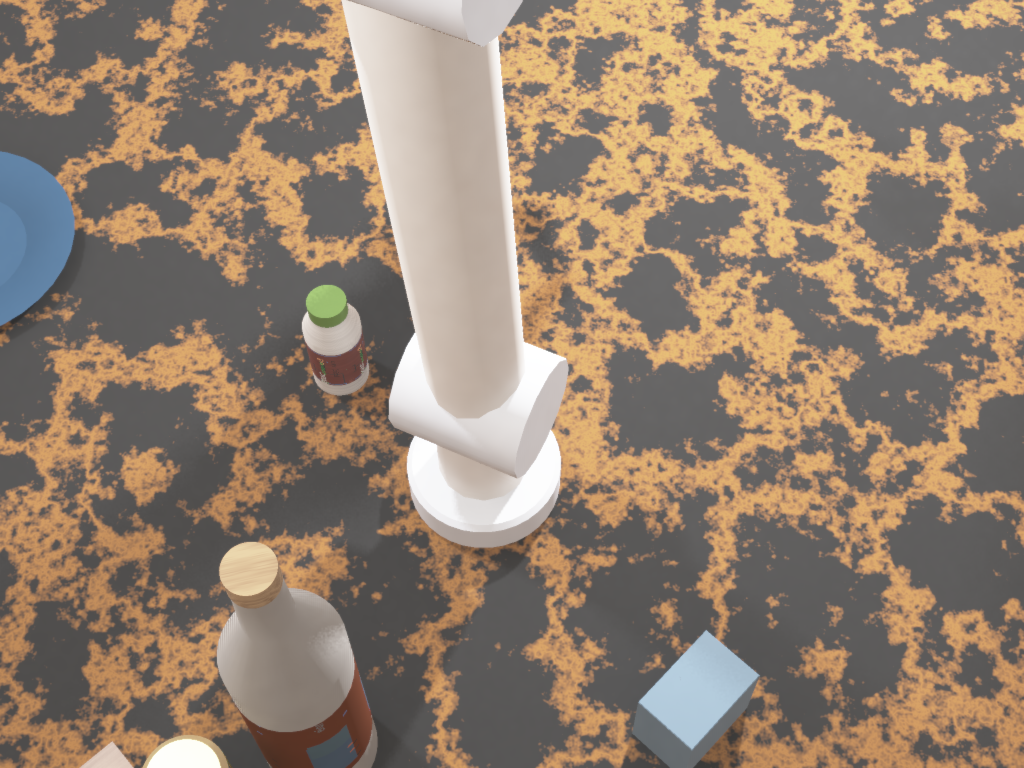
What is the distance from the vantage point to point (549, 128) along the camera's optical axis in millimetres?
1272

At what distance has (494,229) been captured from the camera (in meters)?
0.75

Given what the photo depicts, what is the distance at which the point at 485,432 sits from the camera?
936 millimetres

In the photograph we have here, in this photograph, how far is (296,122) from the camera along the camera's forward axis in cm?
127.9

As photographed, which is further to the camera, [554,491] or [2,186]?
[2,186]

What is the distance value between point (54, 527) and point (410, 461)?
274mm

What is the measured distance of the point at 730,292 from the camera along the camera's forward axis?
117.8cm

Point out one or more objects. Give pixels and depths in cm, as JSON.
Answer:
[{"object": "bottle", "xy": [334, 341], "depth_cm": 106.9}]

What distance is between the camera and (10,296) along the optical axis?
1.17 meters

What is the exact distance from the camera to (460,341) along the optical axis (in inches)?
33.13

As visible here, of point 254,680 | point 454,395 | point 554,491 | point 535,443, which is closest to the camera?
point 254,680

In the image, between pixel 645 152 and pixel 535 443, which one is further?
pixel 645 152

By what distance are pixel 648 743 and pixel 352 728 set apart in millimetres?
212

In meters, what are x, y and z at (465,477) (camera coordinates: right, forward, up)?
(-0.033, 1.017, -0.067)

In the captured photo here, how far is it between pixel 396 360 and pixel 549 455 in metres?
0.17

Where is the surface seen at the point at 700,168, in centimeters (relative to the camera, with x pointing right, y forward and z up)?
(16.5, 124.6, 18.8)

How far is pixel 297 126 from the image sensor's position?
1277 mm

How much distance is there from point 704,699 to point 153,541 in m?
0.43
